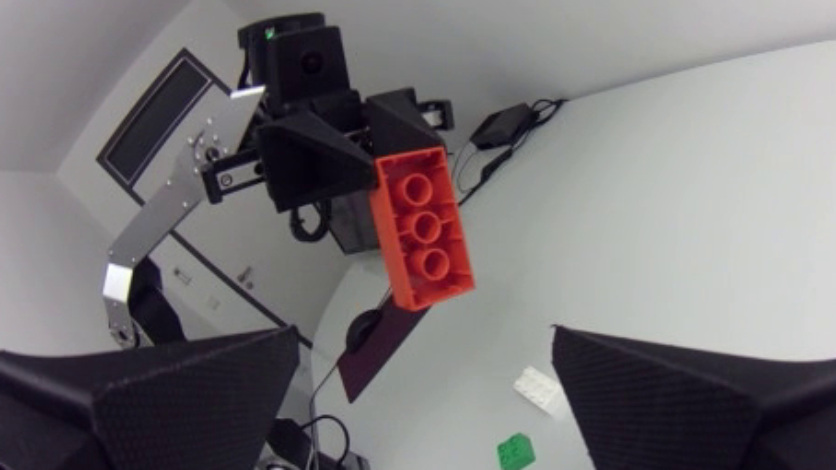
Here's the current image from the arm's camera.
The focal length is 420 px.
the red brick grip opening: 36 millimetres
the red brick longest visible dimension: 65 millimetres
